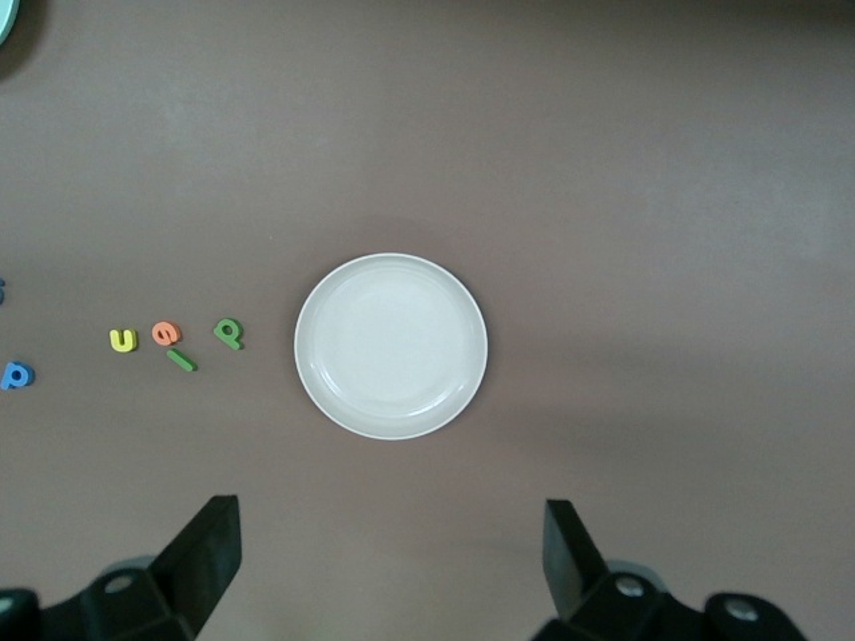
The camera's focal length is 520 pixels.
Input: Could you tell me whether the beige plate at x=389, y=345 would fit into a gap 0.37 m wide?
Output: Yes
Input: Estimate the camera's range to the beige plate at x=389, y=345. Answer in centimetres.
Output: 55.1 cm
